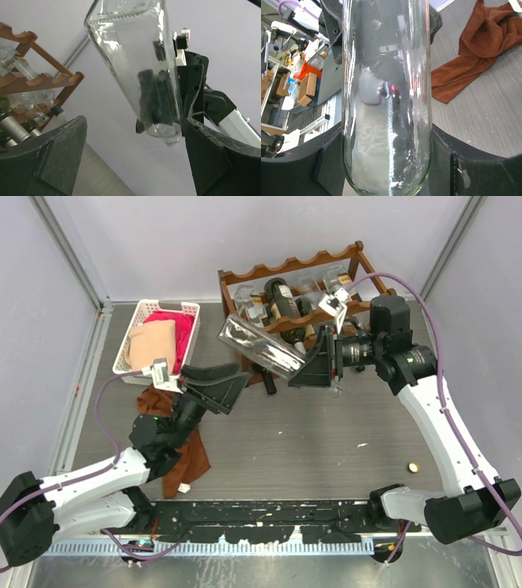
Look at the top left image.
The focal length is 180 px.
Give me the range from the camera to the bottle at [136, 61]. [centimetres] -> 12.8 centimetres
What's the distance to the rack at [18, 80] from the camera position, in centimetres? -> 30.0 centimetres
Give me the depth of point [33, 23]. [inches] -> 25.2 inches
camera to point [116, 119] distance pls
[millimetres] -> 821 millimetres
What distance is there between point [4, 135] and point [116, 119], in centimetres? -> 46.0 centimetres
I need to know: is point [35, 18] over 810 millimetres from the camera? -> no
